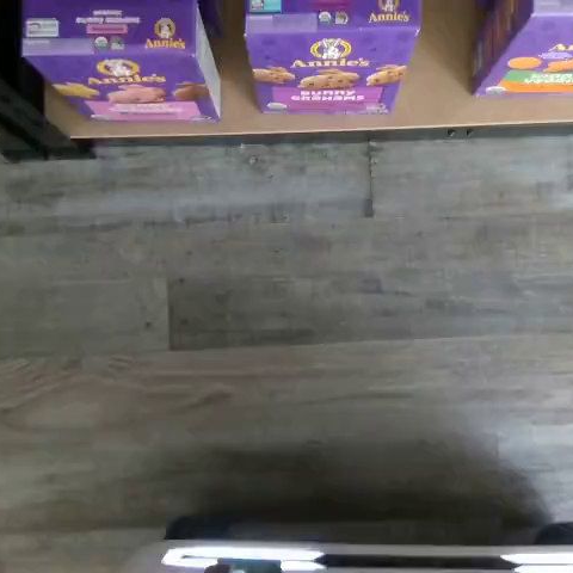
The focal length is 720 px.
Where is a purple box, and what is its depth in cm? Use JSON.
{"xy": [326, 56], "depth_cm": 61.2}
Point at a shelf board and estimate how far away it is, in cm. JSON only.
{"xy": [436, 98], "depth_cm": 76.8}
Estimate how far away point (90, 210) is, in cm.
84.0
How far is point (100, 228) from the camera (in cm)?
83.8
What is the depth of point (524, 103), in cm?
76.3
